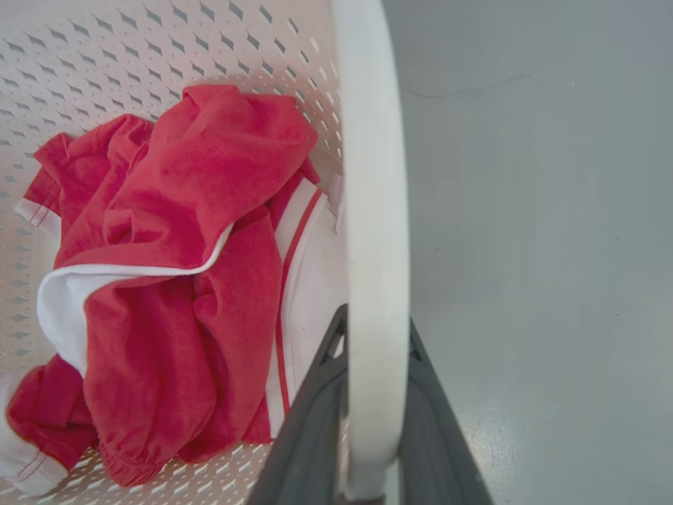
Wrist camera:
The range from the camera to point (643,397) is 18.0cm.
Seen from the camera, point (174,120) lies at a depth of 18.0cm.
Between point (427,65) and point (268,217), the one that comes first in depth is point (268,217).
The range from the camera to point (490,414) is 20.3cm.
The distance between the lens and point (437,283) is 21.8cm.
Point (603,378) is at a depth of 18.8cm.
